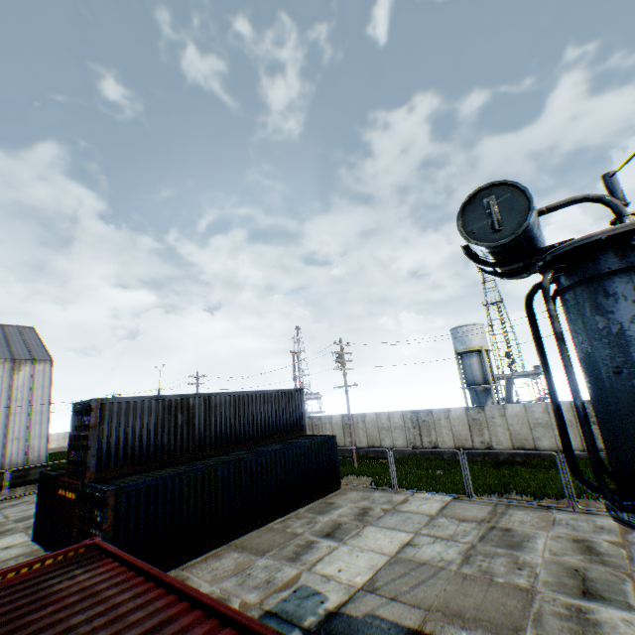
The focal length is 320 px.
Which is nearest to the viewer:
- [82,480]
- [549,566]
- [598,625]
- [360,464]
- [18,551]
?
[598,625]

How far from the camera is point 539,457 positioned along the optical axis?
19.0 meters

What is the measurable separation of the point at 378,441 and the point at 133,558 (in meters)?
24.3

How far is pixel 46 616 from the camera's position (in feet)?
12.7

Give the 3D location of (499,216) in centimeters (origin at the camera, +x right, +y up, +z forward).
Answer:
(214, 118, 373)

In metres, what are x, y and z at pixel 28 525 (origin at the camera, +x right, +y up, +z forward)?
(-15.80, -11.35, 17.34)

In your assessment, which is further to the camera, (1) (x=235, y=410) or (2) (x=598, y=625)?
(1) (x=235, y=410)

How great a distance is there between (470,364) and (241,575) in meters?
36.6

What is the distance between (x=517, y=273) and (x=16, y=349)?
42820mm

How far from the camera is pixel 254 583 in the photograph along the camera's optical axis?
9477 millimetres

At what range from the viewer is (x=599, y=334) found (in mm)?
3295

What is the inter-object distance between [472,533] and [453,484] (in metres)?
6.15

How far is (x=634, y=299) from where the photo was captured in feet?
10.2

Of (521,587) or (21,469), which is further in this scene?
(21,469)

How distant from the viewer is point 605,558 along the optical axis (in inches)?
356

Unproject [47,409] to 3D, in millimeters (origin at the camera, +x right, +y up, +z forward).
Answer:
(-25228, -8563, 29625)

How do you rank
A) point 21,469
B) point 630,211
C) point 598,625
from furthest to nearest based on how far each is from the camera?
point 21,469
point 598,625
point 630,211

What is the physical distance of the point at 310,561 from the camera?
10.5 metres

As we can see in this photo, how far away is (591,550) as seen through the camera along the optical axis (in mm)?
9523

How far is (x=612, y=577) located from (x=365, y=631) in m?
6.58

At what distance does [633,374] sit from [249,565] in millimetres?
12064

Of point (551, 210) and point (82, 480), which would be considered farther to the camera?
point (82, 480)

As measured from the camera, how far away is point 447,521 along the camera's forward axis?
12562mm
